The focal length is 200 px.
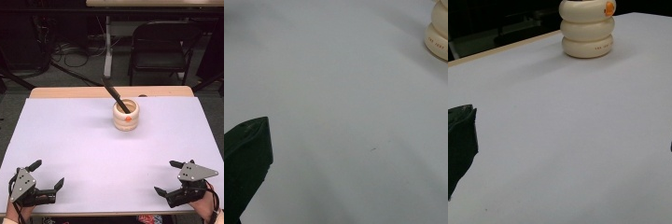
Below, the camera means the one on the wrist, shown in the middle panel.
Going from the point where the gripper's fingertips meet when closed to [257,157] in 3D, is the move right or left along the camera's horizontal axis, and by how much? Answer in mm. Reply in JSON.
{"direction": "left", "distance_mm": 47}

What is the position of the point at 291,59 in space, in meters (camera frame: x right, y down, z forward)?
(-0.060, -0.073, 0.285)

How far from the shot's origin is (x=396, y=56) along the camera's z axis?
0.973 ft

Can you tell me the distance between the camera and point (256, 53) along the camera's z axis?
0.292 metres

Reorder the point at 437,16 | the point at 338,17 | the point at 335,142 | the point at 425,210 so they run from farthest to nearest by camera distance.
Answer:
the point at 338,17, the point at 437,16, the point at 335,142, the point at 425,210

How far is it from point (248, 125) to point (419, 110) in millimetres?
195

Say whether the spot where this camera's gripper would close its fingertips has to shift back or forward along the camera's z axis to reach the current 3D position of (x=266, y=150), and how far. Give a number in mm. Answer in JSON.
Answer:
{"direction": "back", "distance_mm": 28}

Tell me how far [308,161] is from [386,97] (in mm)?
118

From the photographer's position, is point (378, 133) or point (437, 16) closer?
point (378, 133)

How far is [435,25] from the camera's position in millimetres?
279

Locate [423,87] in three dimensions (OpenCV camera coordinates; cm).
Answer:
(11.3, -3.2, 25.3)

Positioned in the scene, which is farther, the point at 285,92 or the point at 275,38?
the point at 275,38

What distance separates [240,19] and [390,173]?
1.139ft

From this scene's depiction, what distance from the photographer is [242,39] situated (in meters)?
0.314

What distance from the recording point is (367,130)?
0.681 ft

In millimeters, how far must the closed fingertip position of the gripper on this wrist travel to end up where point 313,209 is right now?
90

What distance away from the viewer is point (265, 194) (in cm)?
16.5

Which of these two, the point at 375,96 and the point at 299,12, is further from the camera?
the point at 299,12

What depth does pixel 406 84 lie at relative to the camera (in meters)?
0.256

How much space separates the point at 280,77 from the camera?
0.259 metres

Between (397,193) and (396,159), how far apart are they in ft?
0.102

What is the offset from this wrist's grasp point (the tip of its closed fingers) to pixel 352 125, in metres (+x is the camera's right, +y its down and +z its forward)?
(-0.001, 0.008, 0.100)

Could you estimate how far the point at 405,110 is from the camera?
226mm

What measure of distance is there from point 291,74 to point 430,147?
7.28 inches

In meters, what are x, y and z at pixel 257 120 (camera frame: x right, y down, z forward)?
(-0.031, 0.004, 0.085)

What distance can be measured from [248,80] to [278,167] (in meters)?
0.125

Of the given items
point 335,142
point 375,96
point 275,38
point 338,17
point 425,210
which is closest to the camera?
point 425,210
